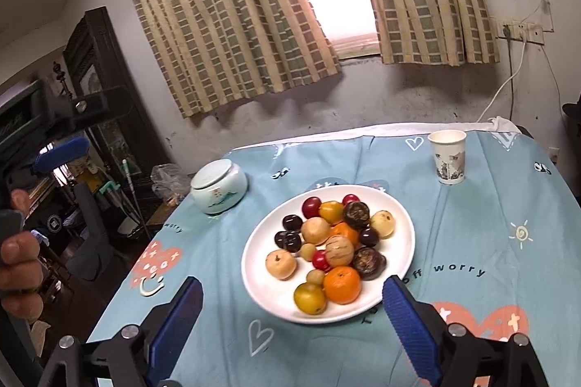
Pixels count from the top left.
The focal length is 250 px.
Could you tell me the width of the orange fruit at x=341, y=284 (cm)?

Approximately 4.6 cm

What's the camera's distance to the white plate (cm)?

Approximately 34.0 cm

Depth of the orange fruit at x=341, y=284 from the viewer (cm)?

Approximately 28.0 cm

